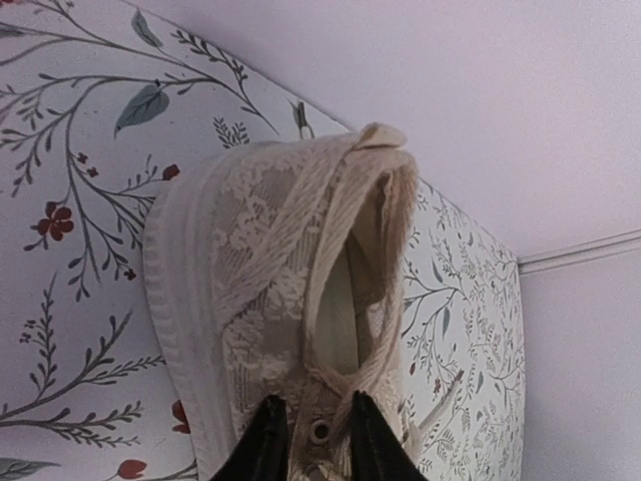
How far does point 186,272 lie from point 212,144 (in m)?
0.075

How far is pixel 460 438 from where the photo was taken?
0.901 feet

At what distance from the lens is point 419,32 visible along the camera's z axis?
0.519 feet

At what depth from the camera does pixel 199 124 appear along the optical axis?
0.488 ft

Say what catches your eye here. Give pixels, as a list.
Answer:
- cream low-top lace-up sneaker (271, 261)

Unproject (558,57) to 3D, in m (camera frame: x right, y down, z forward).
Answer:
(0.150, -0.111, 0.157)

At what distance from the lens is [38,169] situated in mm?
93

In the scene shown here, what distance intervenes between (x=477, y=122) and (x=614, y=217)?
381mm

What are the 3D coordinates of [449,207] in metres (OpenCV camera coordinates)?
(0.142, -0.030, 0.350)

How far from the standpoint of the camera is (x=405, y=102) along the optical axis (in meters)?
0.217

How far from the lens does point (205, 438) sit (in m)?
0.109

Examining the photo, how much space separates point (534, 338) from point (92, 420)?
0.696m

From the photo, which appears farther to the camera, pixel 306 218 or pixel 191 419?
pixel 191 419

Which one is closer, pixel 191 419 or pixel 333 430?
pixel 333 430

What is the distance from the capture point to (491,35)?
6.00 inches

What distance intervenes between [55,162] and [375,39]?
166 mm

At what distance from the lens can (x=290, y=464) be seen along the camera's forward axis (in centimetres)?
8.6

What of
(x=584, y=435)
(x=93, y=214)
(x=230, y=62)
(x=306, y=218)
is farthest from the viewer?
(x=584, y=435)
